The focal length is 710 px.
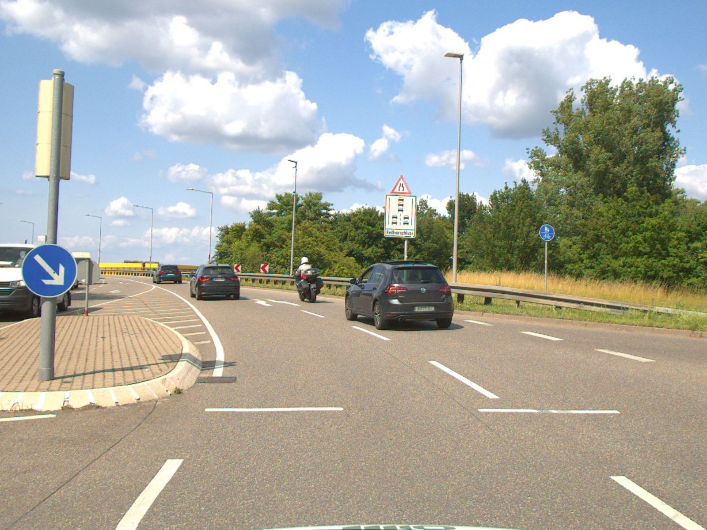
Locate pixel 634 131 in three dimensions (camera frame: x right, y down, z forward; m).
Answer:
(29.13, -13.16, 73.59)

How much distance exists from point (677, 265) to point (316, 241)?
32817mm

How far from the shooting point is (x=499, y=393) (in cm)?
842

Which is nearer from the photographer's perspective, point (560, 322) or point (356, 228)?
point (560, 322)

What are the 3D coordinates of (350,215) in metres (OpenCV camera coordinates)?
(-0.29, -4.85, 73.03)

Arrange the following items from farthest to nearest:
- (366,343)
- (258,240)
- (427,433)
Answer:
(258,240) > (366,343) > (427,433)

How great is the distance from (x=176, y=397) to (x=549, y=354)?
6.52 meters

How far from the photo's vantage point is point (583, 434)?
6.47 metres

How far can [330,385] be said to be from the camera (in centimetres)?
888

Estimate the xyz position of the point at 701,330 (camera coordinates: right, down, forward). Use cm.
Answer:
(721, 128, 1470)

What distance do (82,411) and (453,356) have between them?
6058 millimetres

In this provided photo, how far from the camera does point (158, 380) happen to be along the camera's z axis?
27.3 ft

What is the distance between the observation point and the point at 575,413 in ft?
23.9

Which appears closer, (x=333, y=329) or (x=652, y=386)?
(x=652, y=386)

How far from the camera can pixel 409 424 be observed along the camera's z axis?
22.6ft

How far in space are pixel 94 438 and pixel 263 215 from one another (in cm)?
6549

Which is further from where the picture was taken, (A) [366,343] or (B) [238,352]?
(A) [366,343]

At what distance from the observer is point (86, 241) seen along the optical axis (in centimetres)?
836

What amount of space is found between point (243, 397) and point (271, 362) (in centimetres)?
280

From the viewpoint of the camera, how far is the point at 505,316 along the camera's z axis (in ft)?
61.6

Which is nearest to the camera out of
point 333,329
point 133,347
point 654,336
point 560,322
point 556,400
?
point 556,400

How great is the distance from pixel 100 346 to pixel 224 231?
6261cm

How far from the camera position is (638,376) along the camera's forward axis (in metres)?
9.59
